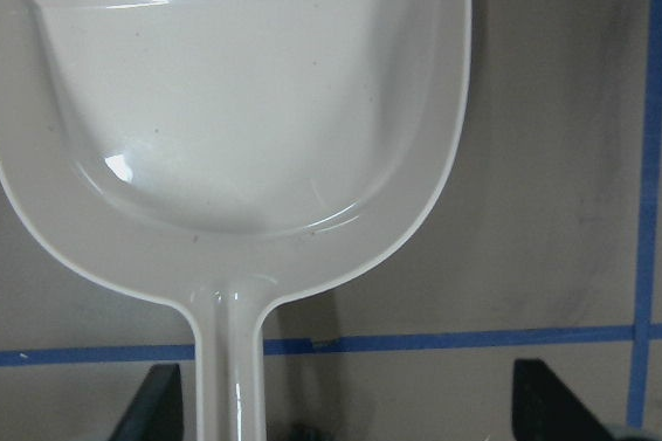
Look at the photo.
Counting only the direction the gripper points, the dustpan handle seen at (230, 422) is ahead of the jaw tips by 80mm.
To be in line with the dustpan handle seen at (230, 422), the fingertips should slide 47mm to the left.
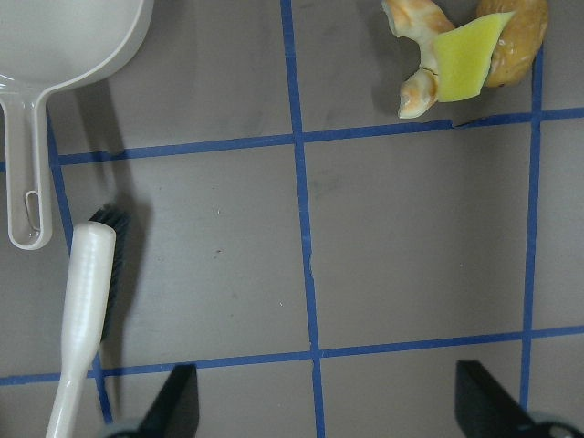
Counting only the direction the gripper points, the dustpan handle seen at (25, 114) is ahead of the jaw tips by 201mm.
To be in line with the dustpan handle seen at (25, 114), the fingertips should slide 237mm to the left.
